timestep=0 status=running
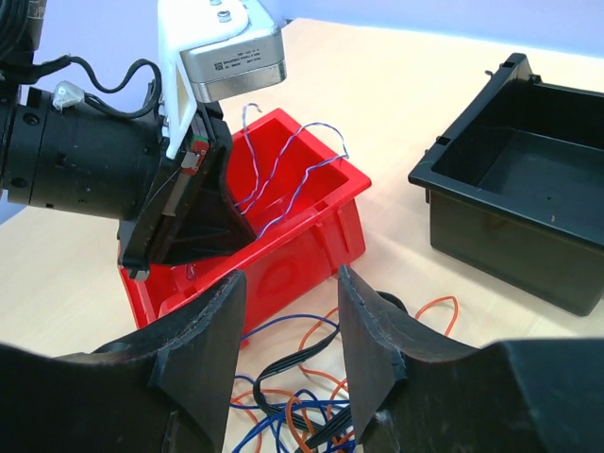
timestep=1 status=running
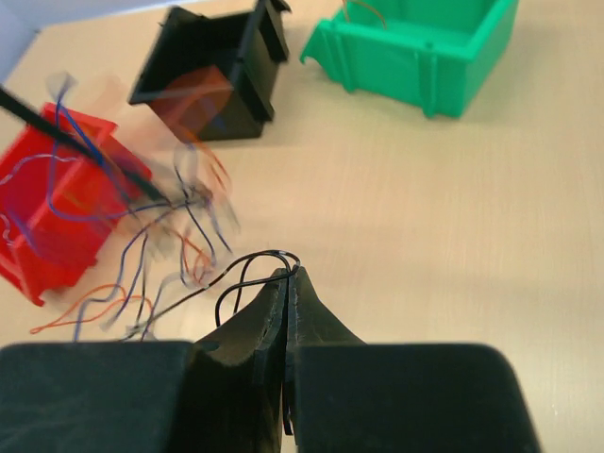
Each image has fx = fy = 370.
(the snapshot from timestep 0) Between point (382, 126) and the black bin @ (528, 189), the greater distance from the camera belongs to point (382, 126).
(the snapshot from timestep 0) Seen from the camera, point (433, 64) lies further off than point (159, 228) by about 21.1 cm.
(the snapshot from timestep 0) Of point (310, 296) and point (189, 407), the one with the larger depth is point (310, 296).
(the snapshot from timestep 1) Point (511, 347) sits 24.5 cm from the camera.
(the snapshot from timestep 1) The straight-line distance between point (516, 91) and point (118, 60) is 52.5 cm.
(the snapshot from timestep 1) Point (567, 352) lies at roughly 23.5 cm from the camera.
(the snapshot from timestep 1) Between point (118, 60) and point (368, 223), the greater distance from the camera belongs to point (118, 60).
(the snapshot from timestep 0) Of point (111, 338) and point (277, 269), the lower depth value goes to point (277, 269).
